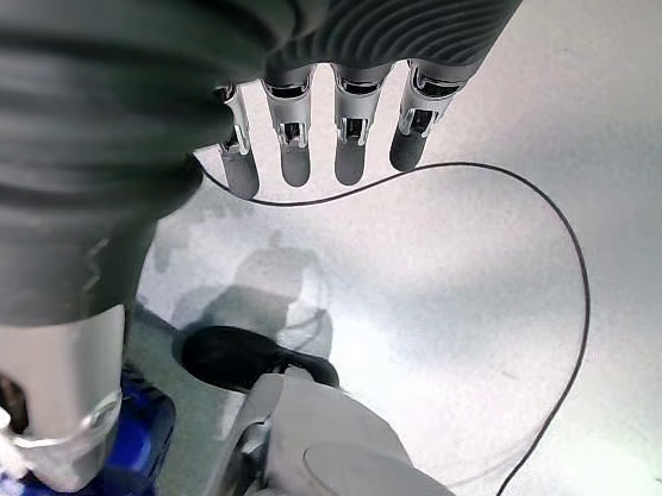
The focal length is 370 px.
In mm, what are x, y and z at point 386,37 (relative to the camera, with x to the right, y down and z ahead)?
(10, -40, 74)

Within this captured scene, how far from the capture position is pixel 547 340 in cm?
55.7

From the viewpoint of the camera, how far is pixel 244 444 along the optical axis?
17.9 cm

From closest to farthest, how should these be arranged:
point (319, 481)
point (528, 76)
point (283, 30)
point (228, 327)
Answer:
point (283, 30) < point (319, 481) < point (228, 327) < point (528, 76)

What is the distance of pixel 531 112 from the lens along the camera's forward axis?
602 millimetres

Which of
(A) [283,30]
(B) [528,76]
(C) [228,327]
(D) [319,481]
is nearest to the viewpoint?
(A) [283,30]

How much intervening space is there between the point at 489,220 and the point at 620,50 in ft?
1.219

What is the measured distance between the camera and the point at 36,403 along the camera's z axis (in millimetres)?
59

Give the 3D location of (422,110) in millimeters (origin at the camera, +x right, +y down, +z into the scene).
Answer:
(32, -48, 137)

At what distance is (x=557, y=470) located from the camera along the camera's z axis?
543 millimetres

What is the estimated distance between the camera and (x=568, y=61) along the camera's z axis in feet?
2.051

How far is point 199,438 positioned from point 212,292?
0.606 feet

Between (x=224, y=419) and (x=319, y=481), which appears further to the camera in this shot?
(x=224, y=419)

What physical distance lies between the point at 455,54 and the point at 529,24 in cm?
68.2

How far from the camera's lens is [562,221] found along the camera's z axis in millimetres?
584

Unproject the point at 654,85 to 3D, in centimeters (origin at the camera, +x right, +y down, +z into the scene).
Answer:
(52.0, -26.2, 64.3)

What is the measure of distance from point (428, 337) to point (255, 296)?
0.248m

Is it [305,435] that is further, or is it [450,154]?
[450,154]

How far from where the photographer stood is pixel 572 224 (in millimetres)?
587

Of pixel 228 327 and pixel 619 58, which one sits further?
pixel 619 58

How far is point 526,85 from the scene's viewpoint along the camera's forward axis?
60.8 centimetres

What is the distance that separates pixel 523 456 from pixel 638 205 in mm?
418

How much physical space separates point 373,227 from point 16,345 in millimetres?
507
